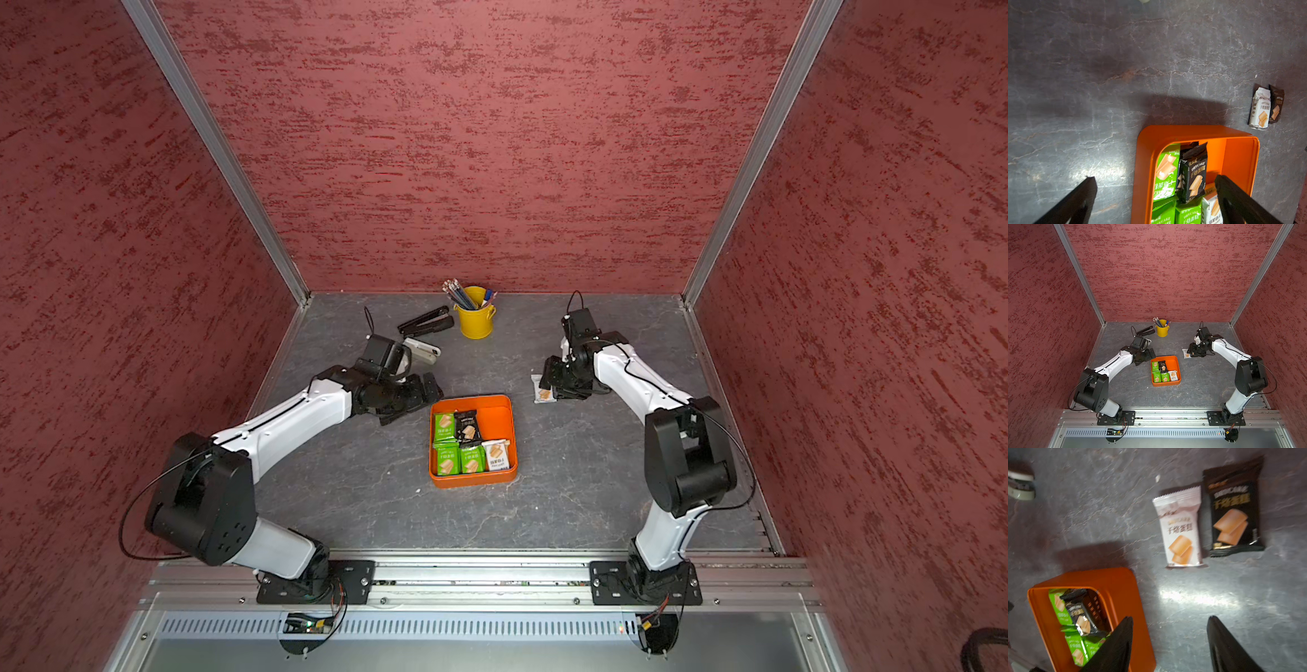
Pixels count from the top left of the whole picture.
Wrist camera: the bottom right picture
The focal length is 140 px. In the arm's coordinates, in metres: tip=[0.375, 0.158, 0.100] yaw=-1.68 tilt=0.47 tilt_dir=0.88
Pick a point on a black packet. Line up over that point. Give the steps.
Black packet: pixel (1233, 512)
Spot straight below the gripper: (1196, 575)
Gap right in the picture ~ 0.035 m
Gap up in the picture ~ 0.073 m
Picture right, in the arm's axes = (cos(yaw), sin(yaw)) = (cos(-1.68), sin(-1.68)) = (-0.109, -0.994)
Picture up, in the arm's axes = (-sin(yaw), cos(yaw)) = (0.994, -0.109)
Move = gap right * picture right + gap up * picture up = 0.035 * (-0.109, -0.994) + 0.073 * (0.994, -0.109) = (0.069, -0.043) m
New position = tip + move = (0.375, 0.158) + (0.069, -0.043) = (0.444, 0.115) m
Distance to move = sqrt(0.069**2 + (-0.043)**2) = 0.081 m
Lined up to begin with (within 0.02 m)? 0.081 >= 0.02, so no
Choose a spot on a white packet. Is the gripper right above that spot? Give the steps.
White packet: pixel (1179, 529)
Spot straight below the gripper: (1196, 575)
Gap right in the picture ~ -0.019 m
Gap up in the picture ~ 0.056 m
Picture right, in the arm's axes = (cos(yaw), sin(yaw)) = (cos(-1.68), sin(-1.68)) = (-0.109, -0.994)
Picture up, in the arm's axes = (-sin(yaw), cos(yaw)) = (0.994, -0.109)
Move = gap right * picture right + gap up * picture up = -0.019 * (-0.109, -0.994) + 0.056 * (0.994, -0.109) = (0.058, 0.013) m
New position = tip + move = (0.375, 0.158) + (0.058, 0.013) = (0.433, 0.171) m
Distance to move = sqrt(0.058**2 + 0.013**2) = 0.059 m
Lined up (within 0.02 m)? 0.059 >= 0.02, so no
